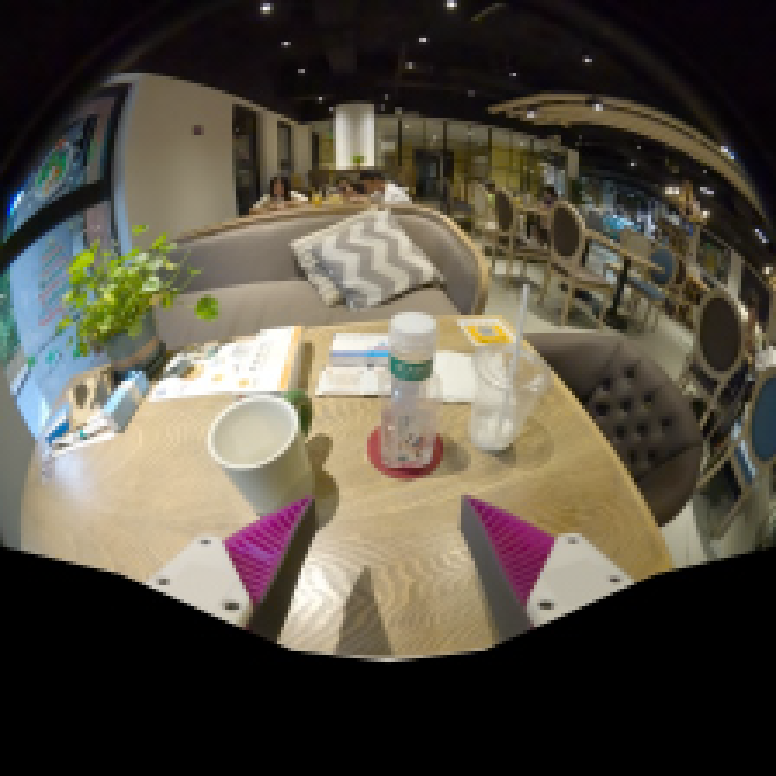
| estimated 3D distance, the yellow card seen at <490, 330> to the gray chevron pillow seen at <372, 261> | 698 millimetres |
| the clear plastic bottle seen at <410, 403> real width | 43 millimetres |
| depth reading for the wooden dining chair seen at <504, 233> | 2515 millimetres |
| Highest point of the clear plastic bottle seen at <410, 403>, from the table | 162 millimetres |
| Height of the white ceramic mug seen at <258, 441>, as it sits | 97 millimetres |
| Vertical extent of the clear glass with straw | 112 millimetres |
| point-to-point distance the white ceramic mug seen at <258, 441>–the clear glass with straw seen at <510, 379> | 265 millimetres |
